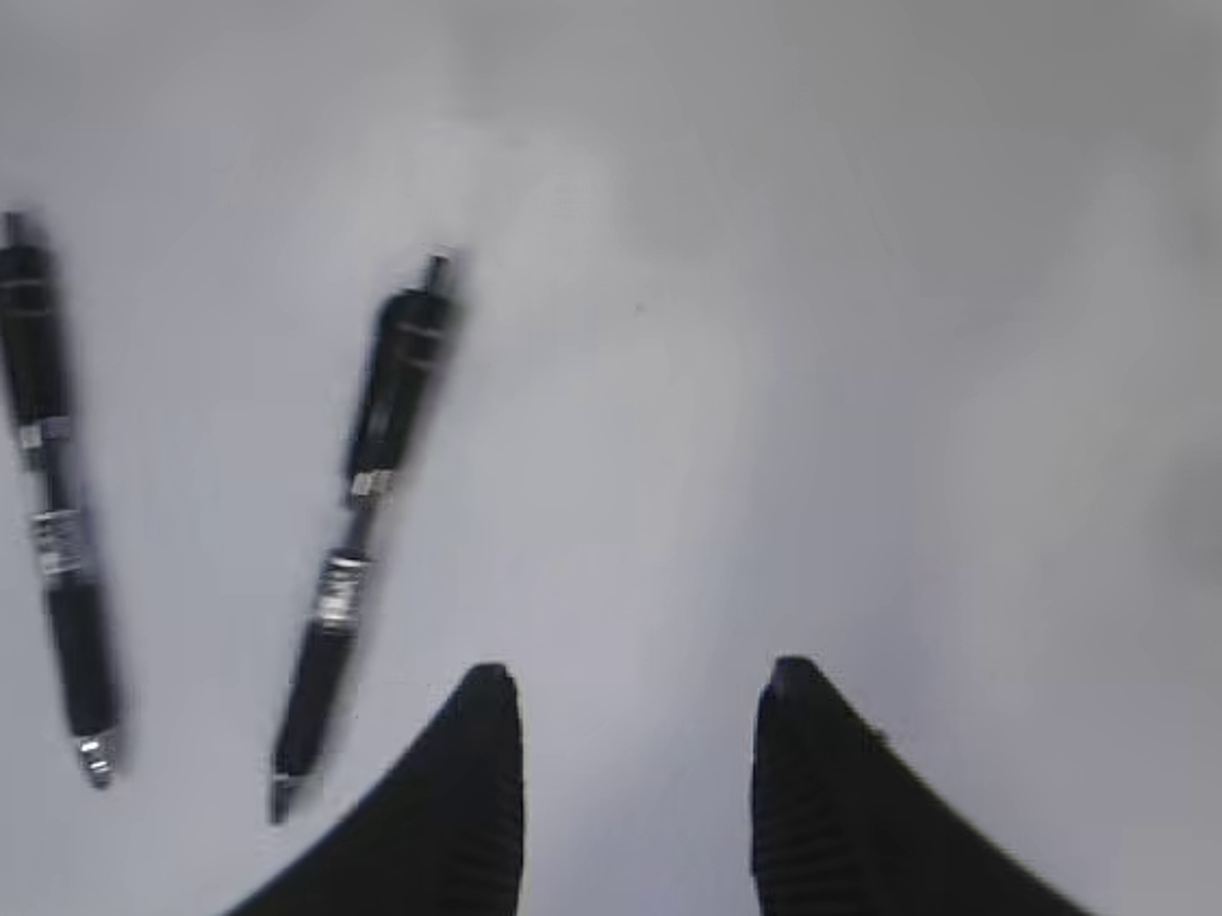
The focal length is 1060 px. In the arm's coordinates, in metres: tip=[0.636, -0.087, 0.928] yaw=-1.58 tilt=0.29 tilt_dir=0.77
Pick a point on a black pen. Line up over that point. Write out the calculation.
Black pen: pixel (20, 276)
Where the gripper would land: (735, 455)
Offset right in the picture ≈ -0.177 m
Offset up in the picture ≈ 0.038 m
Picture right, in the arm's axes = (cos(yaw), sin(yaw)) = (cos(-1.58), sin(-1.58)) = (-0.009, -1.000)
Picture up, in the arm's axes = (-sin(yaw), cos(yaw)) = (1.000, -0.009)
Move = offset right × picture right + offset up × picture up = -0.177 × (-0.009, -1.000) + 0.038 × (1.000, -0.009) = (0.040, 0.177) m
New position = tip + move = (0.636, -0.087) + (0.040, 0.177) = (0.676, 0.090) m
Distance to move = √(0.040² + 0.177²) = 0.181 m
Already lined up (within 0.02 m)? 0.181 ≥ 0.02, so no
